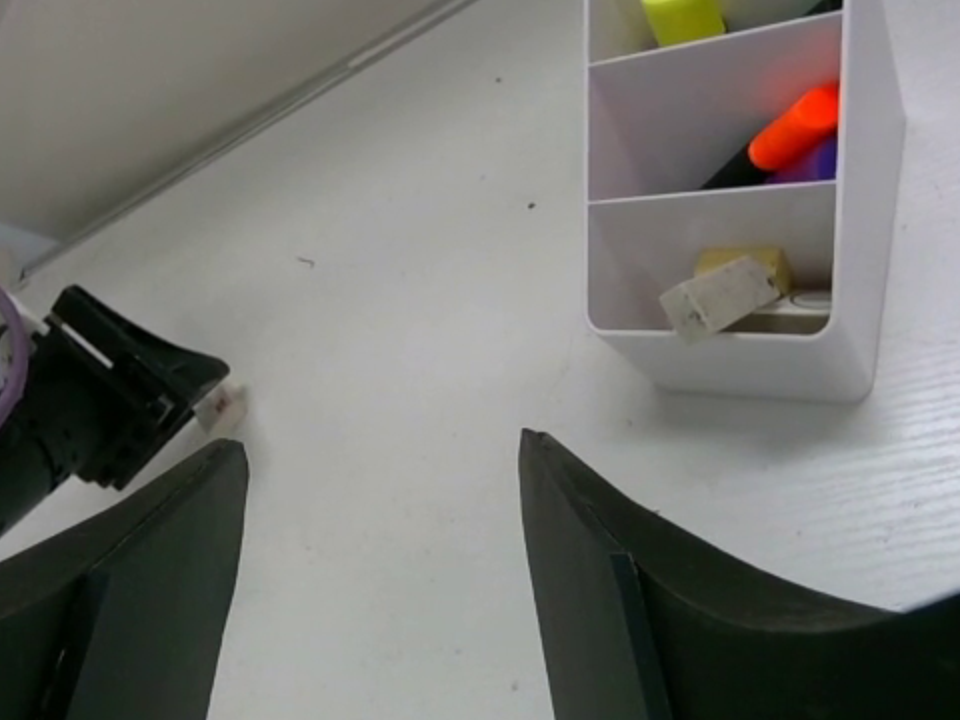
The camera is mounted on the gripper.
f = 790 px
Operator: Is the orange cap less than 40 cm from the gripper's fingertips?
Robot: Yep
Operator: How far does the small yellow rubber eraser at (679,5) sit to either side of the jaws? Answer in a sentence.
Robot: The side-to-side move that centers the gripper on the small yellow rubber eraser at (679,5) is 11.2 cm right.
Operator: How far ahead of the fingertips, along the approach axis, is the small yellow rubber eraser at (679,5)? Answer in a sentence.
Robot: The axial distance from the jaws to the small yellow rubber eraser at (679,5) is 22.1 cm.
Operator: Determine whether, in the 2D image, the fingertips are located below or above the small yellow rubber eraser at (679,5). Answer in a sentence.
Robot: In the 2D image, the fingertips are below the small yellow rubber eraser at (679,5).
